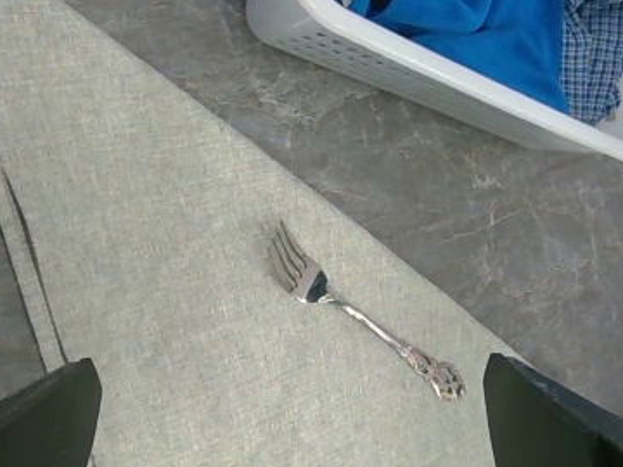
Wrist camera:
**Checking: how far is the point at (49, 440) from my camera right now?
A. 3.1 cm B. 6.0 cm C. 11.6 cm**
C.

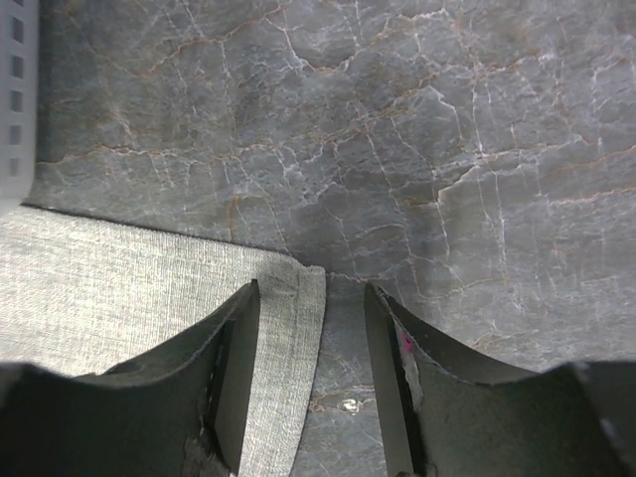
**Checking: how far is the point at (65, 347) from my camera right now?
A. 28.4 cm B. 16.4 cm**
B.

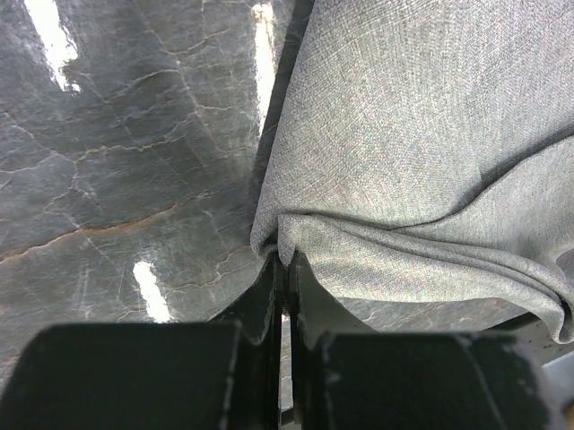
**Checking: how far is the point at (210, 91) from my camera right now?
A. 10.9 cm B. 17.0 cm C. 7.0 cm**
A.

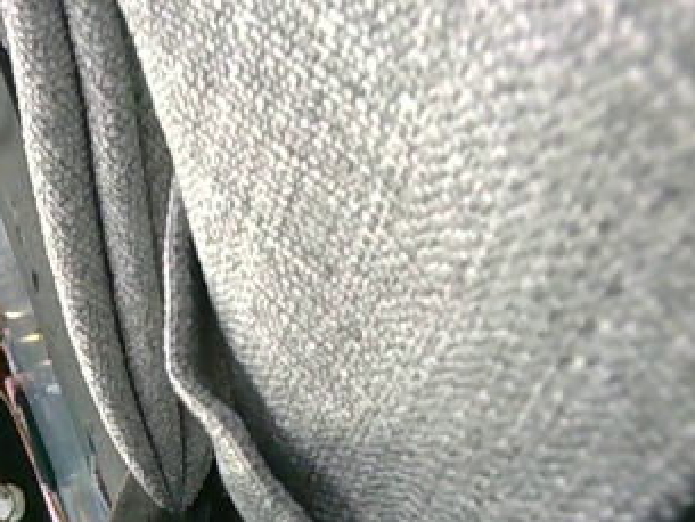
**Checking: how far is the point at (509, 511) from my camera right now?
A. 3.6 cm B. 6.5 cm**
B.

